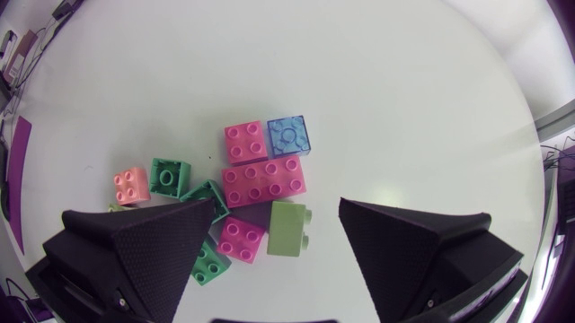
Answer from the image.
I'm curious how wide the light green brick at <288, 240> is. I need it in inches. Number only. 0.7
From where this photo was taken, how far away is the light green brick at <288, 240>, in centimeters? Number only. 10.5
